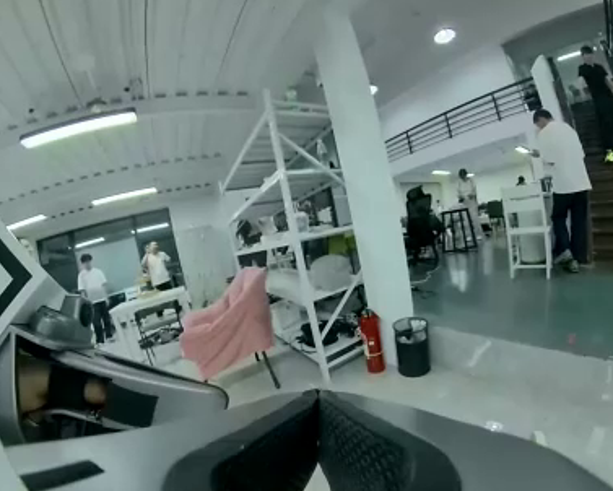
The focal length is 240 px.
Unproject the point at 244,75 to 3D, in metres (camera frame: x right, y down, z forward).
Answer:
(-0.678, -1.849, 2.414)

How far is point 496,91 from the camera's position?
183.34 inches

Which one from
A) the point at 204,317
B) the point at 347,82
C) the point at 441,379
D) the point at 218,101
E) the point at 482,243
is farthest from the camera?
the point at 482,243

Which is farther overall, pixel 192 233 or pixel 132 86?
pixel 192 233

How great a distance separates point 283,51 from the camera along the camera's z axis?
6.613 ft

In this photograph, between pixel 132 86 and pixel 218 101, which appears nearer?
pixel 132 86

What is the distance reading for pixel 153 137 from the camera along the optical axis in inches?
121.48

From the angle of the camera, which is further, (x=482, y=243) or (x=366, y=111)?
(x=482, y=243)

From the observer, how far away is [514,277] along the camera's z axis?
1801mm

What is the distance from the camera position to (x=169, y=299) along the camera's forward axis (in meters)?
2.391

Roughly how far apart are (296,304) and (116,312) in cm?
190.8

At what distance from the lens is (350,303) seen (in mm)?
1983

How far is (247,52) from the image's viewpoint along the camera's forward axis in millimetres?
2070

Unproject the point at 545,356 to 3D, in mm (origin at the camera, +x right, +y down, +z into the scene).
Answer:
(1127, 495, 784)

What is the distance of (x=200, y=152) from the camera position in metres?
4.012

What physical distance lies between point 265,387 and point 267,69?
2.990 metres

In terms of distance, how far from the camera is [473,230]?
11.900 ft

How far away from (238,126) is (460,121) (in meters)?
5.803

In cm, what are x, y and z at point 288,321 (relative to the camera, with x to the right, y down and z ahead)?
(-17.8, 72.3, 228.1)

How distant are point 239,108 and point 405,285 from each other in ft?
8.690

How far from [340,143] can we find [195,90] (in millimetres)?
1940

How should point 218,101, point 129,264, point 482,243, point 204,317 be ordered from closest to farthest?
point 204,317 → point 218,101 → point 482,243 → point 129,264

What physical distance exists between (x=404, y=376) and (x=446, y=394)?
1.045 feet
